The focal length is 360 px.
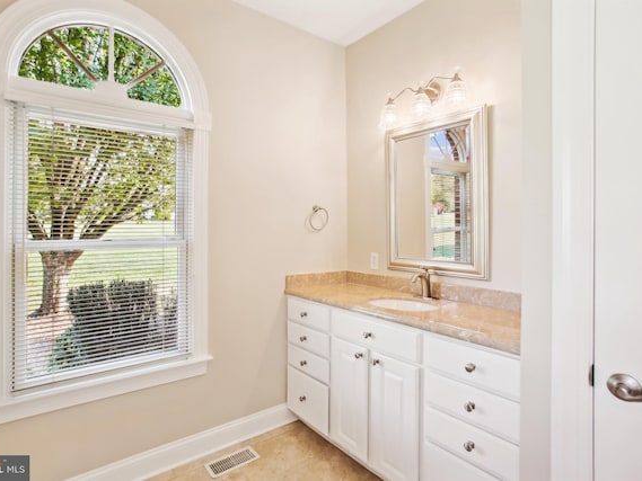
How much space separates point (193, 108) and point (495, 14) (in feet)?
5.50

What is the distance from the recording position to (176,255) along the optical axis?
202 cm

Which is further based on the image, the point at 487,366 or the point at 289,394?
the point at 289,394

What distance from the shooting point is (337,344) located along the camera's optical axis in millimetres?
1976

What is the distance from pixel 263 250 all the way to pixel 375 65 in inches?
58.8

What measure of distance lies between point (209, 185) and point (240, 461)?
1592 mm

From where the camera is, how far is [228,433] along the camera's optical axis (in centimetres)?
217

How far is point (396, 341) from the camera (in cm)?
165

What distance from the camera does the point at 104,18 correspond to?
1.78m

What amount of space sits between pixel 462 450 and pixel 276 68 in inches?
92.2

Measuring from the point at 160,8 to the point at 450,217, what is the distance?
6.45 feet

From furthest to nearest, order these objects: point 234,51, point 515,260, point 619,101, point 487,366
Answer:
point 234,51, point 515,260, point 487,366, point 619,101

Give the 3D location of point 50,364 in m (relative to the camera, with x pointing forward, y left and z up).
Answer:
(1.66, 1.29, -0.59)

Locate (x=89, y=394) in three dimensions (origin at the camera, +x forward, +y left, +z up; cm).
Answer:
(173, 114, -76)

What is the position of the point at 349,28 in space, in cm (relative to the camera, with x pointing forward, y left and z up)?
(249, -19, 148)

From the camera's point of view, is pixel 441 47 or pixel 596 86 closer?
pixel 596 86

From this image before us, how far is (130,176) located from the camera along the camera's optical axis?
186 cm

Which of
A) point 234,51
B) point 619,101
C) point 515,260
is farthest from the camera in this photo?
point 234,51

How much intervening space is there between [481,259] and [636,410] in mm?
1025

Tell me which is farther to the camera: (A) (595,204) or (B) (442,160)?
(B) (442,160)

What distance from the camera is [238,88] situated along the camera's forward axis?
219 cm

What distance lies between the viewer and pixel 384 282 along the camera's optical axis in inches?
96.2

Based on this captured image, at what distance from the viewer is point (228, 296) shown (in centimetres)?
218
